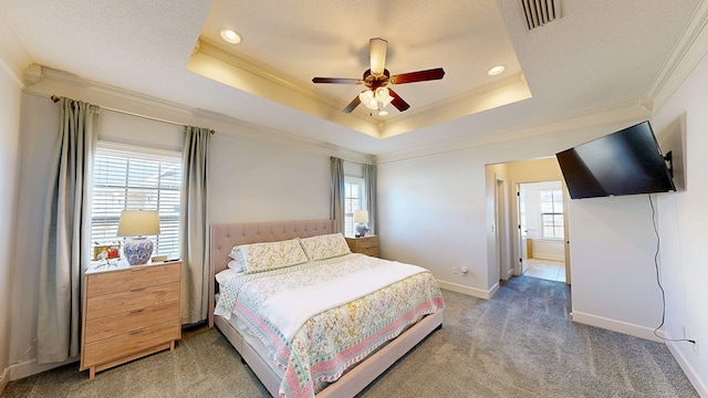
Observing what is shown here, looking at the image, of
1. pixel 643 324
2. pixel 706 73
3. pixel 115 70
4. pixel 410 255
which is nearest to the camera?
pixel 706 73

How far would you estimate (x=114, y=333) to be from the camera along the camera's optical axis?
2.25 m

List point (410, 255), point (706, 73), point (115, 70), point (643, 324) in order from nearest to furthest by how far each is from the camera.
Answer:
point (706, 73) → point (115, 70) → point (643, 324) → point (410, 255)

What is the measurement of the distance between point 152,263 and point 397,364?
8.62 ft

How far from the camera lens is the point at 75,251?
2.29 metres

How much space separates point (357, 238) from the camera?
4605 millimetres

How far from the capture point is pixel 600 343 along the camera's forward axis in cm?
267

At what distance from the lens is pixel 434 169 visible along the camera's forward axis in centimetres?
462

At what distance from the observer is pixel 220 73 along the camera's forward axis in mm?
2459

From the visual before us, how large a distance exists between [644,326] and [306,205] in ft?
15.0

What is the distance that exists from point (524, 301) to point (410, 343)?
2.54 metres

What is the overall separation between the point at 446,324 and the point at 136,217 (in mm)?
3618

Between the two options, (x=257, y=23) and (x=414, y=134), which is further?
(x=414, y=134)

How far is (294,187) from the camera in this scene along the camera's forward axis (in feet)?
13.7

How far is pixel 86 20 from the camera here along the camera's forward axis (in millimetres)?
1676

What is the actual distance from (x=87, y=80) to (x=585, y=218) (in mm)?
5803

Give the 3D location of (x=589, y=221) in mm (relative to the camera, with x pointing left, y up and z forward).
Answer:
(-2983, -288, 3150)

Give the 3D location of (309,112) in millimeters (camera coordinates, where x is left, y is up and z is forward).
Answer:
(576, 1117, 3193)

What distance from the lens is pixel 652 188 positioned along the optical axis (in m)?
2.31

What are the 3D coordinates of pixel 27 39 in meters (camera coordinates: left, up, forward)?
(2.44, 1.19, 1.85)

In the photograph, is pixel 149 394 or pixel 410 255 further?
pixel 410 255

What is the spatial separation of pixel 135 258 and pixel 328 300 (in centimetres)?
198
